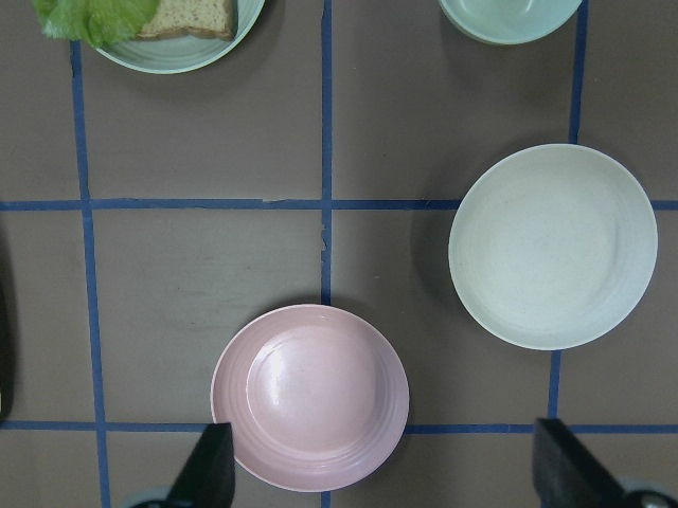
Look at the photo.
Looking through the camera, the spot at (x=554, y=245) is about 49.3 cm away.
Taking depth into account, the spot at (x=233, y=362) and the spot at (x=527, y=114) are 38.8 cm apart.
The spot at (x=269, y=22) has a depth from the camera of 47.0 cm.
